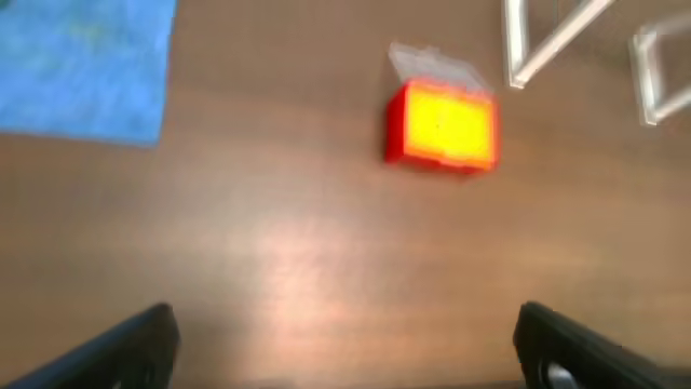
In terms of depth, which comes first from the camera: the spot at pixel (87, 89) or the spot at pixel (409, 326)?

the spot at pixel (87, 89)

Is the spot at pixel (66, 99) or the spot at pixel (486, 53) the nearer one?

the spot at pixel (66, 99)

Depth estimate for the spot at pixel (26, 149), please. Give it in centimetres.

32 cm

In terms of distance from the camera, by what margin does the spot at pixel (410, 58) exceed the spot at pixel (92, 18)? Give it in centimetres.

12 cm

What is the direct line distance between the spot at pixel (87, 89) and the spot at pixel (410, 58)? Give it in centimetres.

37 cm

